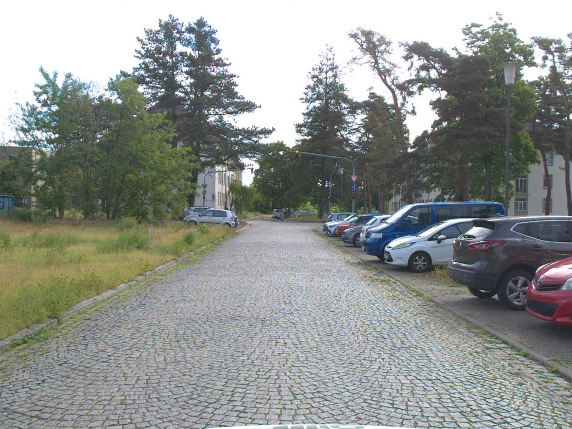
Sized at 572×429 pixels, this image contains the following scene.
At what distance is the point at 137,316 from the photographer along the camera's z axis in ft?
28.1

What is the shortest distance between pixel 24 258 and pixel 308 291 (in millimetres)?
8670

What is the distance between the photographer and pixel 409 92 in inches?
1665

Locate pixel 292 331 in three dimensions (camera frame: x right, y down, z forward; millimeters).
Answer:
(91, 1466, 7574)

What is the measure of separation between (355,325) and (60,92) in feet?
127

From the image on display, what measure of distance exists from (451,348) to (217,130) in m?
55.7

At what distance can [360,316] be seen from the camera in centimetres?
872

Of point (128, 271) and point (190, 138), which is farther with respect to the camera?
point (190, 138)

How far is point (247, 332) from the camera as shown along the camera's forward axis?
745cm

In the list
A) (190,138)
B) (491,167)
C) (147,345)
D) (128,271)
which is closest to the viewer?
(147,345)

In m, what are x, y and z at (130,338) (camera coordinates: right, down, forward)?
(-1.92, 1.45, 7.15)

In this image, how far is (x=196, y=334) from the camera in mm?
7410

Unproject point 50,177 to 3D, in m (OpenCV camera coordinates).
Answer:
(-15.19, -2.30, 37.23)

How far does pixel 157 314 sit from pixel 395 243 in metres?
9.62

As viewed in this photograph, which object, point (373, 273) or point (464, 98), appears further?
point (464, 98)

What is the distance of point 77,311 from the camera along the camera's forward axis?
8890 millimetres

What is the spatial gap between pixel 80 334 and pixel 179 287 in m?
4.43

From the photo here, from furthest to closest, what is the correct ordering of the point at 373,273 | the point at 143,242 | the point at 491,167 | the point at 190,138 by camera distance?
the point at 190,138
the point at 491,167
the point at 143,242
the point at 373,273

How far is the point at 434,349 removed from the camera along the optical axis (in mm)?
6818

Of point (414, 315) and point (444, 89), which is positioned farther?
point (444, 89)

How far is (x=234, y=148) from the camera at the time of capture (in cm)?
5852

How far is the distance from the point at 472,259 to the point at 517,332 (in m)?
2.30

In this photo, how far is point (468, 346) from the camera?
729 centimetres
